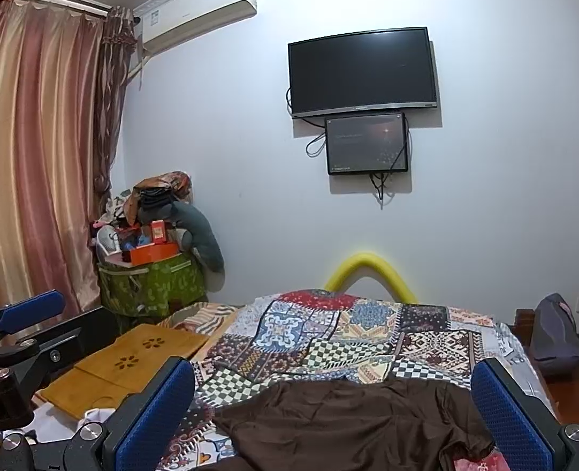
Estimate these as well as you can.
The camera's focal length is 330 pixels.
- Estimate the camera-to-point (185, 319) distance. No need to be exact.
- Depth: 1.2 metres.
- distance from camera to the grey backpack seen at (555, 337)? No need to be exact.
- Estimated at 1.1 metres.
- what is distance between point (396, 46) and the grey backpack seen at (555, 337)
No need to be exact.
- Roughly 1.6 metres in a straight line.
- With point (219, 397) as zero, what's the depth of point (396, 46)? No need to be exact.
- Roughly 0.8 metres farther from the camera.
